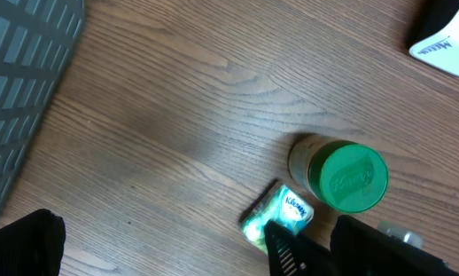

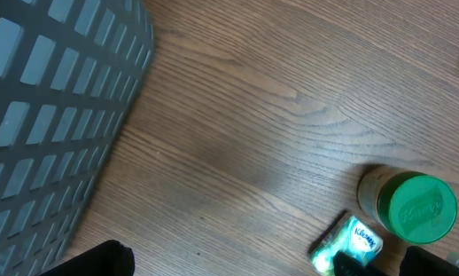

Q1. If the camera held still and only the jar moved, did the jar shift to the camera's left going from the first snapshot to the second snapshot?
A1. no

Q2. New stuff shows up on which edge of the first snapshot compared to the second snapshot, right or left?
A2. right

